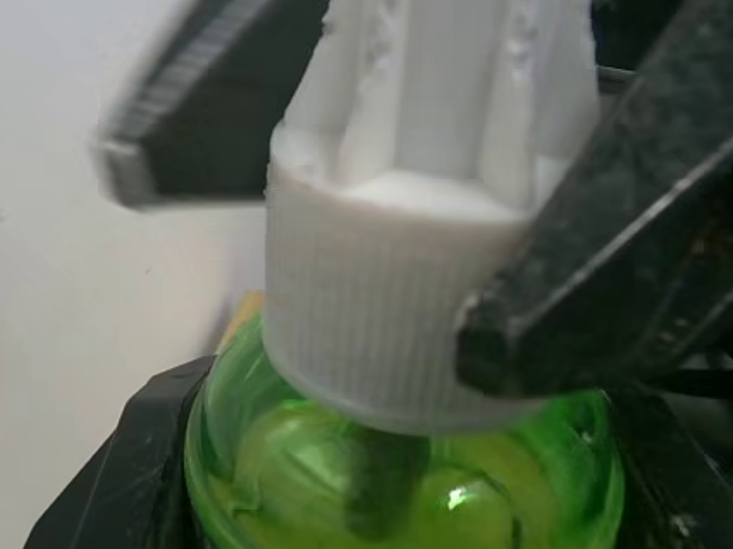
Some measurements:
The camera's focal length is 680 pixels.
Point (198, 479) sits 62 millimeters from the camera.
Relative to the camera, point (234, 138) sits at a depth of 65 millimeters.
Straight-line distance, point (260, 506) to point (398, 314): 23 millimeters.
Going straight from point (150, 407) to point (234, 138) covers 29 millimeters.
